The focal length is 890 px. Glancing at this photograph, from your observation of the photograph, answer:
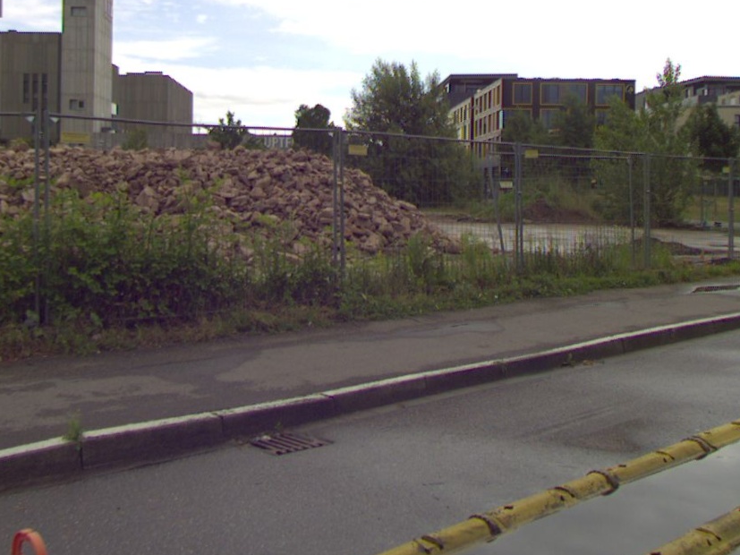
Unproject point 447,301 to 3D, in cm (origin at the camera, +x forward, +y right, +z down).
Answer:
(1074, 90, 26)

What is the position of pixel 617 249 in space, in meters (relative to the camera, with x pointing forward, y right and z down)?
(14.43, 3.86, -0.46)

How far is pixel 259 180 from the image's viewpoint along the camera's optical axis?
18.6 m

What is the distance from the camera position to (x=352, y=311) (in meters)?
9.61

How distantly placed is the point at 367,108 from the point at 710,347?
4495cm

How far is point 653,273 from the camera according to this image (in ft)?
47.1

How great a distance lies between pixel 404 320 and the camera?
966cm

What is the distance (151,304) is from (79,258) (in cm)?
82

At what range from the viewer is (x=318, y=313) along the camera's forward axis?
938 centimetres

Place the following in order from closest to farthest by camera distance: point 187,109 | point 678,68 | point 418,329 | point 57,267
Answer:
1. point 57,267
2. point 187,109
3. point 418,329
4. point 678,68

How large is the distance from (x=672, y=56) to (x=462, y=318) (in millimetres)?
28587

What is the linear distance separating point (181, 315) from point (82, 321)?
1.09 metres

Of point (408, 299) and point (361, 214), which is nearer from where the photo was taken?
point (408, 299)

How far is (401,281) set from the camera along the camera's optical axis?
10.7m

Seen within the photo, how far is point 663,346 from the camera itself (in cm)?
955

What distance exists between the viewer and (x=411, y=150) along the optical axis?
50.9 m

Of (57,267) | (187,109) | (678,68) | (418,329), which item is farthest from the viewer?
(678,68)

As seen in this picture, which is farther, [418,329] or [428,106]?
[428,106]

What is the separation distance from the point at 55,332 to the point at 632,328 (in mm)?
5934

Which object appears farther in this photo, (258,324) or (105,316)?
(258,324)

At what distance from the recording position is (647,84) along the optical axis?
118 ft

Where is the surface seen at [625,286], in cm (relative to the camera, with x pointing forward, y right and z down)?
(1357, 374, 9)

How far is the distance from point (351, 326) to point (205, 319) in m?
1.58
